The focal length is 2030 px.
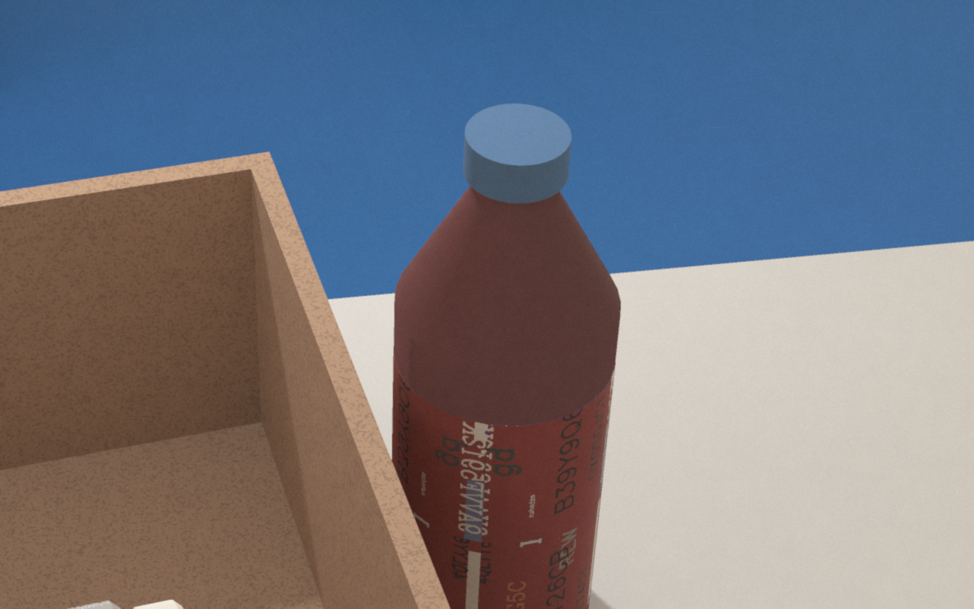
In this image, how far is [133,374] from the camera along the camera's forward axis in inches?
28.55

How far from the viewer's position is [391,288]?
1.825 metres

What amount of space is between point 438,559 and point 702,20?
162.2 centimetres

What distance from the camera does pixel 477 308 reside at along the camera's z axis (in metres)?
0.579

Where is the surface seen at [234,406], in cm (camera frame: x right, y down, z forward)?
(-9.3, 3.8, 75.0)

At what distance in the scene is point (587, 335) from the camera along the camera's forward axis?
58.8cm

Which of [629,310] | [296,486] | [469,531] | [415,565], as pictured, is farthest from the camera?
[629,310]

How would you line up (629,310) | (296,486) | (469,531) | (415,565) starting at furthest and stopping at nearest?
(629,310) → (296,486) → (469,531) → (415,565)

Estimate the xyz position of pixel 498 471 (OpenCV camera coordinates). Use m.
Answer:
(0.004, 0.050, 0.606)

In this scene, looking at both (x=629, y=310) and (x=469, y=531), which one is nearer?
(x=469, y=531)

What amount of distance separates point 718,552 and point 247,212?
0.672ft

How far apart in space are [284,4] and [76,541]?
1.533 metres

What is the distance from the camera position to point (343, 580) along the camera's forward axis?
643 mm

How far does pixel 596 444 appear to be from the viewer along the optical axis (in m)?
0.621

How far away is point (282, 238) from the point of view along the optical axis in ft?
2.152

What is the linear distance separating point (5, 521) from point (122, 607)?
2.37 inches

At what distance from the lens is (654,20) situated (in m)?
2.191

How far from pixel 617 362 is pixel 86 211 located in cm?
22.8

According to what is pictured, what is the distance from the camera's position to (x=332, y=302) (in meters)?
0.819

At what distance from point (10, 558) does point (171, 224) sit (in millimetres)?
129

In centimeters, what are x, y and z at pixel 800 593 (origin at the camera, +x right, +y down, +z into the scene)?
(10.9, 10.1, 70.8)

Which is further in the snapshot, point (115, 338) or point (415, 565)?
point (115, 338)
